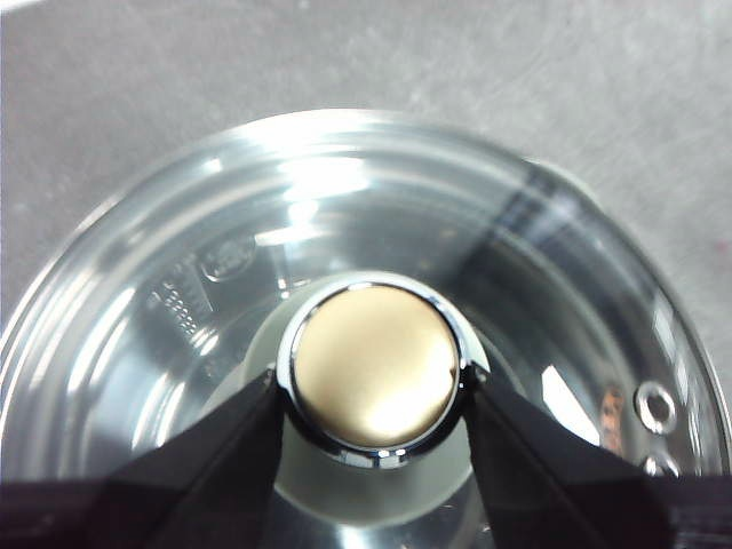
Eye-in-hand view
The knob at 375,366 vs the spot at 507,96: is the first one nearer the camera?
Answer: yes
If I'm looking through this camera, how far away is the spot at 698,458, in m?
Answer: Close to 0.172 meters.
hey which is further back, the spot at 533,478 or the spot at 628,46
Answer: The spot at 628,46.
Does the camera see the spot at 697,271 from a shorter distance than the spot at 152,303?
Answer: no
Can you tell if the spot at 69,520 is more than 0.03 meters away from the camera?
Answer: yes
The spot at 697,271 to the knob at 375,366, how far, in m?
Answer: The distance is about 0.367 meters.
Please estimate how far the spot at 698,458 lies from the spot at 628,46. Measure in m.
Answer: About 0.463 meters apart.
